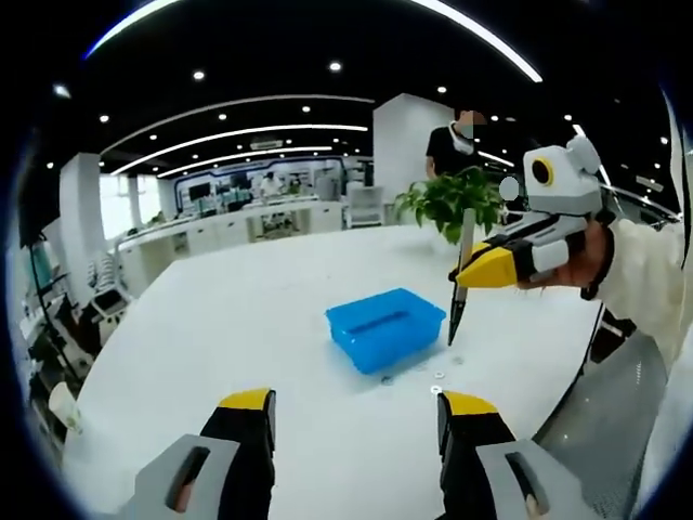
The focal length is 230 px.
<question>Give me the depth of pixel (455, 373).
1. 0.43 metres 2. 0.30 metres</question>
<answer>2</answer>
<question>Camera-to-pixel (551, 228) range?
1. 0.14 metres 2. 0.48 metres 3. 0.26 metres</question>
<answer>1</answer>
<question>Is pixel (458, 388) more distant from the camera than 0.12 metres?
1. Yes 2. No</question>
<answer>1</answer>
